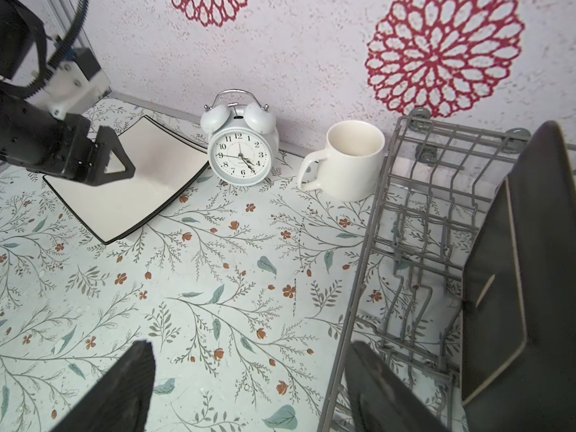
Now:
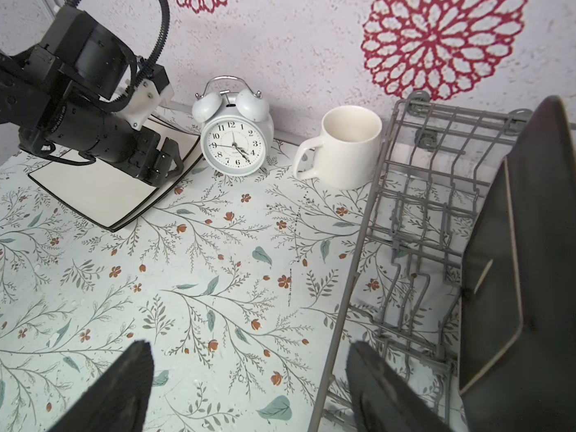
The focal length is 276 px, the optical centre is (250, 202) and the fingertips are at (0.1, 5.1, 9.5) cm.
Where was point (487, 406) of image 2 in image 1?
[489, 417]
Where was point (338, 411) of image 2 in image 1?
[342, 420]
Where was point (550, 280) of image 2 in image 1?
[552, 296]
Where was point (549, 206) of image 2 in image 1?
[549, 225]
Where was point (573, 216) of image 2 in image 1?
[573, 235]
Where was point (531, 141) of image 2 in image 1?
[531, 162]
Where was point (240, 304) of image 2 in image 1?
[245, 313]
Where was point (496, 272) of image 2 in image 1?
[498, 286]
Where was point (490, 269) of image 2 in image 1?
[492, 283]
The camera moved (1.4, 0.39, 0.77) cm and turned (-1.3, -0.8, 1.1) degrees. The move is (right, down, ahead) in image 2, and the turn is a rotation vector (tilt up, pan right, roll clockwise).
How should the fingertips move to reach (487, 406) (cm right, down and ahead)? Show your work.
Same point in image 1: (489, 417)
Lens distortion: small
With the camera's turn undone = (489, 417) rotated by (1.3, 0.8, -1.1) degrees = (496, 405)
Disparity in x = 496 − 487 = 9 px, too small to triangulate
Estimated depth ≈ 18.2 cm
Right of the camera ≈ 15.7 cm
Down from the camera ≈ 12.6 cm
Offset = (right, down, depth) − fingertips = (15.7, 12.6, 18.2) − (0.1, 5.1, 9.5) = (15.6, 7.5, 8.7) cm
Between the fingers? no
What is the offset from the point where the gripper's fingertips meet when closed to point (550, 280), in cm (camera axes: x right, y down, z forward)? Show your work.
Same point in image 1: (552, 296)
Lens distortion: small
With the camera's turn undone = (552, 296) rotated by (1.3, 0.8, -1.1) degrees = (560, 285)
Disparity in x = 560 − 550 = 10 px
Pixels from centre = 560 − 250 = 310 px
Depth = (focal length × move right − pixels from centre × move ahead) / disparity = (276 × 1.4 − 310 × 0.77) / 10 = (386.4 − 238.7) / 10 = 147.7 / 10 = 14.8 cm
Right of the camera ≈ 16.1 cm
Down from the camera ≈ 3.9 cm
Offset = (right, down, depth) − fingertips = (16.1, 3.9, 14.8) − (0.1, 5.1, 9.5) = (16.0, -1.2, 5.3) cm
Between the fingers? no
